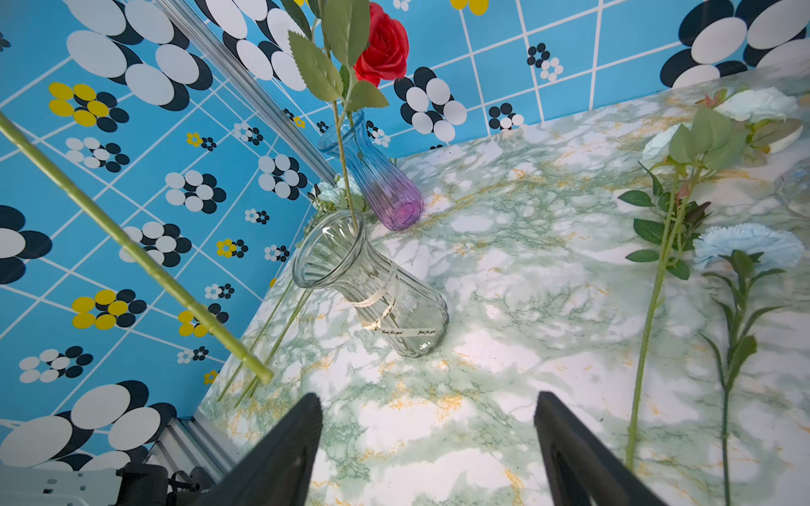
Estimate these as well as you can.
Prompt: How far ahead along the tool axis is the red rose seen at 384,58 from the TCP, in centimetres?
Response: 31.7 cm.

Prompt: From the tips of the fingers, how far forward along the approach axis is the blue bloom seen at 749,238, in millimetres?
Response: I'd say 180 mm.

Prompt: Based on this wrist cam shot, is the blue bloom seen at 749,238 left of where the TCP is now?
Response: Nope.

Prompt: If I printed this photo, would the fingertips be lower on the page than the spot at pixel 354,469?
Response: Nope.

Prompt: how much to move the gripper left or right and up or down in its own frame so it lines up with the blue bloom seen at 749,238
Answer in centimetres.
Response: It's 30.6 cm right and 2.3 cm down.

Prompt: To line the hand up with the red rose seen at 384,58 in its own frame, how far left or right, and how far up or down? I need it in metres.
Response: It's 0.045 m left and 0.124 m up in the gripper's frame.

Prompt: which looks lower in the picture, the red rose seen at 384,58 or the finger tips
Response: The finger tips are lower in the picture.

